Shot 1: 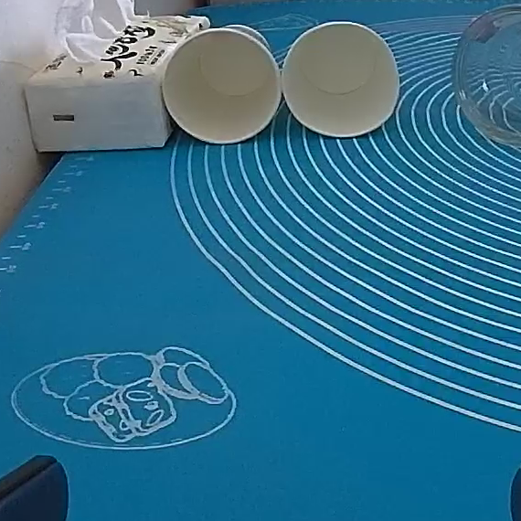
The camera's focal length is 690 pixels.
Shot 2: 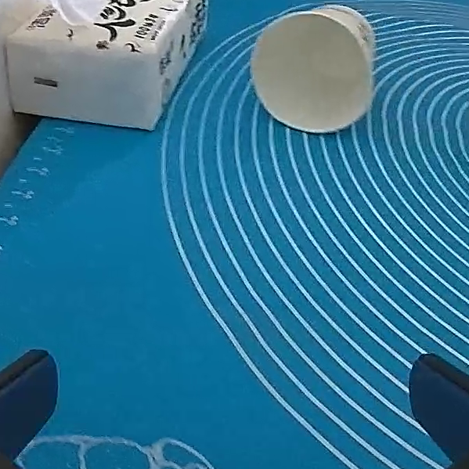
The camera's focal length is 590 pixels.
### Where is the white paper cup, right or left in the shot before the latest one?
right

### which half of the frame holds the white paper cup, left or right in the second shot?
right

